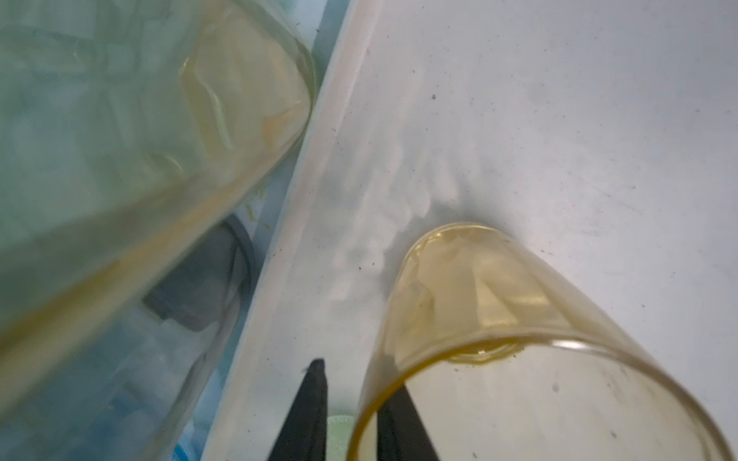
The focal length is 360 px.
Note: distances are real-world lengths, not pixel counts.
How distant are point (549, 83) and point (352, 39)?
0.07 m

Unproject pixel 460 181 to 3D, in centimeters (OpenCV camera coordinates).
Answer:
(3.4, -1.8, 13.6)

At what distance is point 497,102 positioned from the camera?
0.12 m

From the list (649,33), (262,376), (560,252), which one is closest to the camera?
(649,33)

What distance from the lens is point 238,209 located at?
15.1 centimetres

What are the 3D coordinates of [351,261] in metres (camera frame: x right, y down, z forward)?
(-0.007, 0.011, 0.152)

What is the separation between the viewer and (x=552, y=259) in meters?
0.14

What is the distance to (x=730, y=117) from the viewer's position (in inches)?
4.70

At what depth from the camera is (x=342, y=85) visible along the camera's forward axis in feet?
0.41

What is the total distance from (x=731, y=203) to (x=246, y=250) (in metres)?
0.18

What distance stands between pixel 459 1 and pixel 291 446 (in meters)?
0.13

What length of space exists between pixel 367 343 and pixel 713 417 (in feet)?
0.44

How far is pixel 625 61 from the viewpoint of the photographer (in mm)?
116

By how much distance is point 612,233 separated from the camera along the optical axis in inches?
5.39

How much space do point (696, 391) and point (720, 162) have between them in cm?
8.5

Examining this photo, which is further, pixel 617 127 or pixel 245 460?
pixel 245 460

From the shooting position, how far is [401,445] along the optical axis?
7.2 centimetres

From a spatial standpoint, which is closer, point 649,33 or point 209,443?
point 649,33

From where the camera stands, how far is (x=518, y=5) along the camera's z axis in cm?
11.3

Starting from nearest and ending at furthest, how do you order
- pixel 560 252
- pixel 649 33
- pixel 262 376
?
1. pixel 649 33
2. pixel 560 252
3. pixel 262 376

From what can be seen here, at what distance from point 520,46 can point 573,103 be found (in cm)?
2.6

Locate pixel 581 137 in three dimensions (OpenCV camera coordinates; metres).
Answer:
(0.074, -0.031, 0.126)

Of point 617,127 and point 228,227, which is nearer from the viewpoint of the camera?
point 617,127
